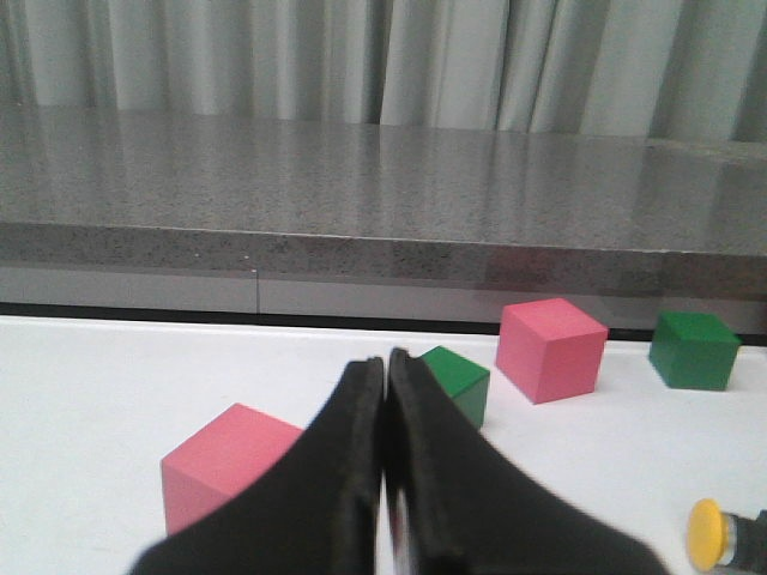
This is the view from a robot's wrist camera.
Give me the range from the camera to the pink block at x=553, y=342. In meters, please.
0.454 m
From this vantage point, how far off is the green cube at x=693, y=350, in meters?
0.490 m
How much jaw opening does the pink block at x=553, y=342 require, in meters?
0.082 m
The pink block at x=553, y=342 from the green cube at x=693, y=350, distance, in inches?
5.2 in
